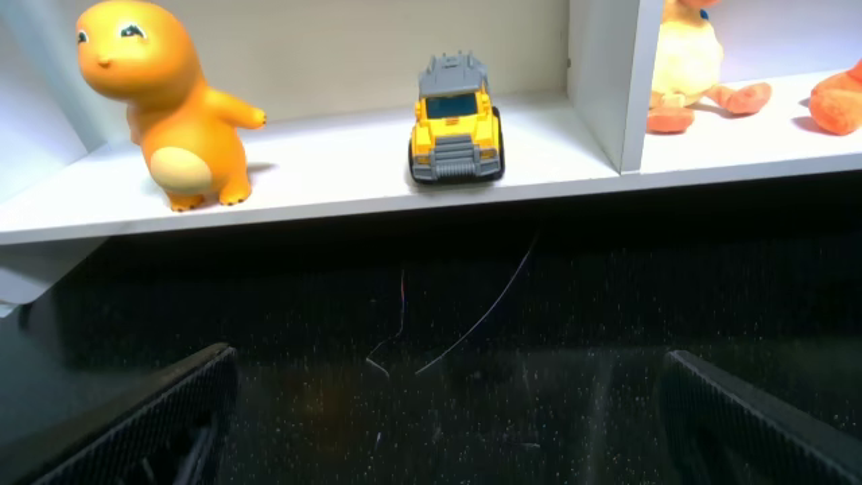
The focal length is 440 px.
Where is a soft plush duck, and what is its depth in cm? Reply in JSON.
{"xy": [837, 94], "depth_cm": 26.4}
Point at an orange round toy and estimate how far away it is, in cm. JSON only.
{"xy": [139, 62], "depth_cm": 25.8}
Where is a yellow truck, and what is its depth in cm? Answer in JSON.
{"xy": [455, 154], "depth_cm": 26.6}
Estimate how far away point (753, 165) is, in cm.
26.3
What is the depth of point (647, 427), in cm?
23.7
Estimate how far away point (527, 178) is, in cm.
29.2
